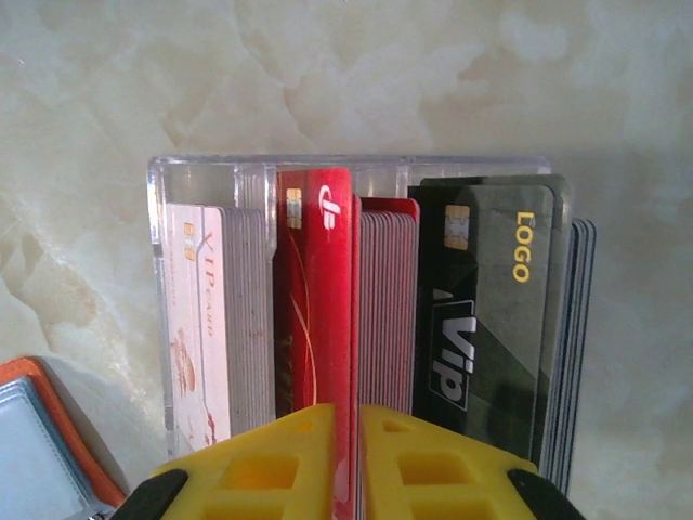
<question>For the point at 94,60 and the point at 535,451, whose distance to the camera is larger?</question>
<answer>The point at 94,60 is further away.</answer>
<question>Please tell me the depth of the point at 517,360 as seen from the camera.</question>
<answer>The point at 517,360 sits about 9.6 centimeters away.</answer>
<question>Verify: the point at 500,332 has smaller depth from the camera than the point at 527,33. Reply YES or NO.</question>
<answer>YES</answer>
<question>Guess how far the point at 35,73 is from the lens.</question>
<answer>I'd say 14.9 centimeters.</answer>
